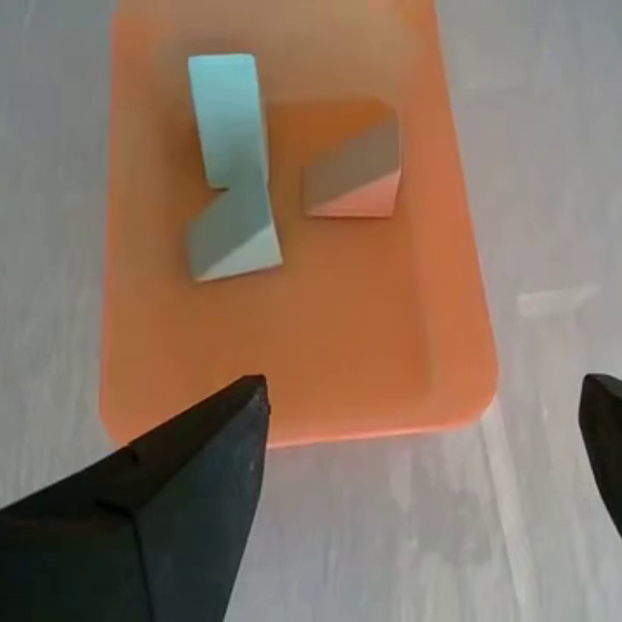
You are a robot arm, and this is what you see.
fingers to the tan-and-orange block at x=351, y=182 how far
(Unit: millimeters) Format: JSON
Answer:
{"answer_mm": 156}
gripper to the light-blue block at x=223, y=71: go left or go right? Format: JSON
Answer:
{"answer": "left"}
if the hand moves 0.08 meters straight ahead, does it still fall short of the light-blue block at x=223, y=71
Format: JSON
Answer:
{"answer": true}
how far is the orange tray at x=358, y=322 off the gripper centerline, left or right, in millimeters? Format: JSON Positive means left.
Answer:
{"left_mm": 14}
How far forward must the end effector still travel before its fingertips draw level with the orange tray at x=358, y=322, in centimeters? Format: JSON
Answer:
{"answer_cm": 14.0}
